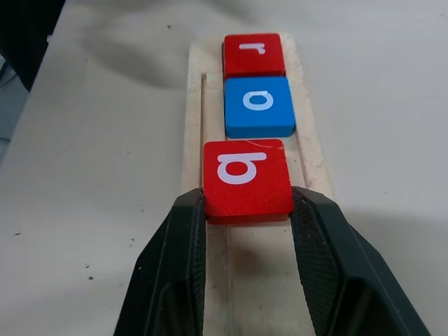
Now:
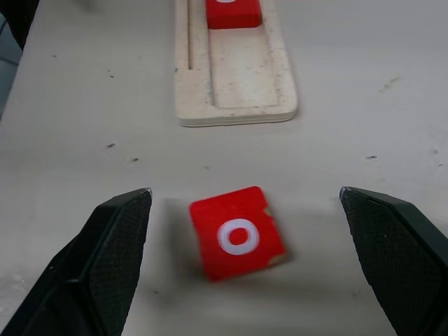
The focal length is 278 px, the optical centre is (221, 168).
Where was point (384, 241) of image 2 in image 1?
on the gripper
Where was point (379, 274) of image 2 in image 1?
on the gripper
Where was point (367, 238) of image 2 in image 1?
on the gripper
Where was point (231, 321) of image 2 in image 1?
out of view
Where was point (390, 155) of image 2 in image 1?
out of view
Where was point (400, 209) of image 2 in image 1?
on the gripper
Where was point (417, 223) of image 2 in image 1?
on the gripper
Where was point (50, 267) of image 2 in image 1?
on the gripper
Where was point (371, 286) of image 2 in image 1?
on the gripper
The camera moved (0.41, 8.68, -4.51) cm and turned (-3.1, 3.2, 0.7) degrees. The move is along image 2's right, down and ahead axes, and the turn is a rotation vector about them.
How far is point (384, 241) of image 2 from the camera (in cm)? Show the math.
Same point in image 1: it moves with the camera, so can't triangulate
Estimated depth ≈ 7.5 cm
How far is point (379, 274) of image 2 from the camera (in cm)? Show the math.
Same point in image 1: it moves with the camera, so can't triangulate
Estimated depth ≈ 7.8 cm
